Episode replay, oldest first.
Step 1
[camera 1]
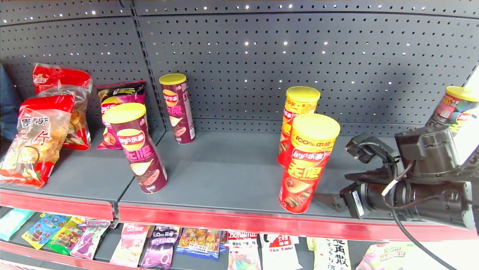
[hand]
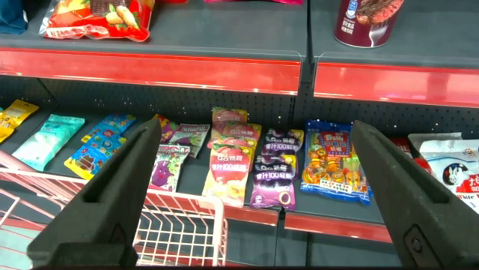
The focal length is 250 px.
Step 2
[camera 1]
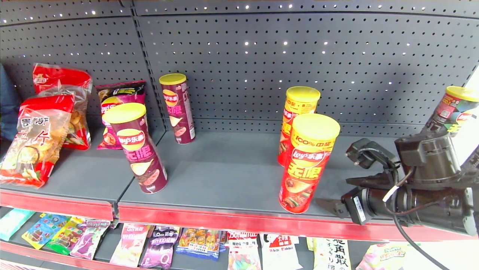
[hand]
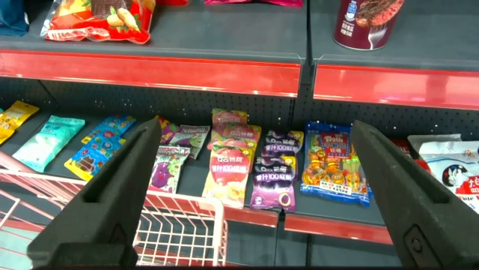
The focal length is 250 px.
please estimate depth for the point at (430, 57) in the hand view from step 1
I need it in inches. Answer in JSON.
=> {"estimate_in": 10.3}
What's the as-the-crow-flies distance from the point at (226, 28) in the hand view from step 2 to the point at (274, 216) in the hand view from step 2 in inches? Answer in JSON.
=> {"estimate_in": 16.9}
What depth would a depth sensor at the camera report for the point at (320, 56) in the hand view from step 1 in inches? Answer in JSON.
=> {"estimate_in": 11.1}
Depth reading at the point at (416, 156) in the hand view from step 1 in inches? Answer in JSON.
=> {"estimate_in": 24.8}
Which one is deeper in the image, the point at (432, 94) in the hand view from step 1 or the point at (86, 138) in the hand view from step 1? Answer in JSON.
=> {"estimate": "point at (86, 138) in the hand view from step 1"}
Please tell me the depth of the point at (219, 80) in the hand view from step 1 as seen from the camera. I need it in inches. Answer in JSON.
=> {"estimate_in": 12.0}
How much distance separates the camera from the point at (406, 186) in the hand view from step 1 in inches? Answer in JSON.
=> {"estimate_in": 3.3}
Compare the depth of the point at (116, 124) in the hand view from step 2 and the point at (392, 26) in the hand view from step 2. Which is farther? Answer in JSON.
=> {"estimate": "point at (116, 124) in the hand view from step 2"}
